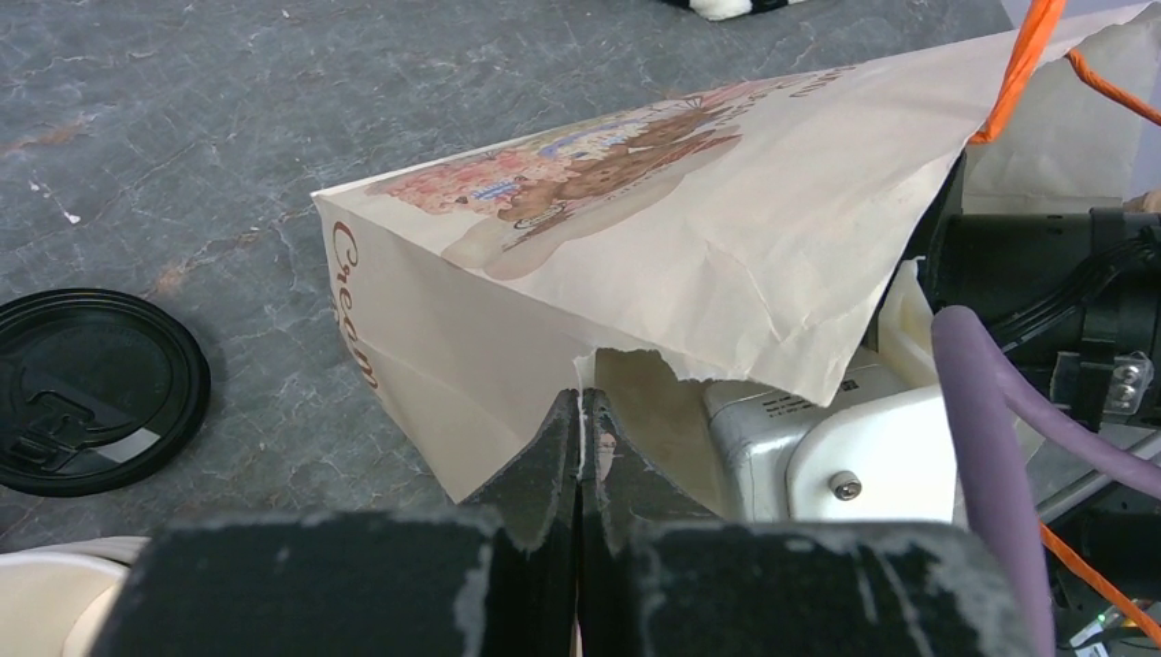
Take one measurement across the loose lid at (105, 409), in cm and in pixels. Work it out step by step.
Actual span ≈ 9.3 cm
Edge pixels: (105, 290), (105, 490)
Span in the image = 490 − 290 = 200 px
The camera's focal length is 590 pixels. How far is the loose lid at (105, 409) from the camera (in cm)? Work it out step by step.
Distance = focal length × actual span ÷ span in the image = 590 × 9.3 ÷ 200 = 27.4 cm
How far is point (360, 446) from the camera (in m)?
0.326
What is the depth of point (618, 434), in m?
0.112
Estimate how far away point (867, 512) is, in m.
0.115
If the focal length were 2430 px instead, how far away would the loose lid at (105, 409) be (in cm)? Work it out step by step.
Distance = focal length × actual span ÷ span in the image = 2430 × 9.3 ÷ 200 = 113.0 cm
